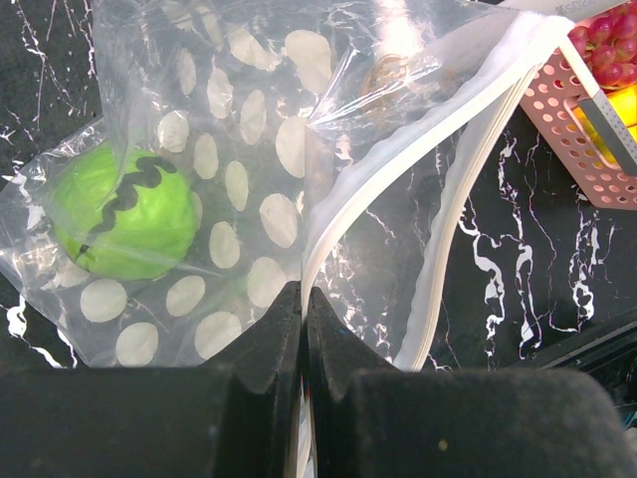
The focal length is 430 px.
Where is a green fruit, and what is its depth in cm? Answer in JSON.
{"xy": [125, 223], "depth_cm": 24.8}
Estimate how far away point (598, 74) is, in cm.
36.9
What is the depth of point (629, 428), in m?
0.466
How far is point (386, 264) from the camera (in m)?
0.368
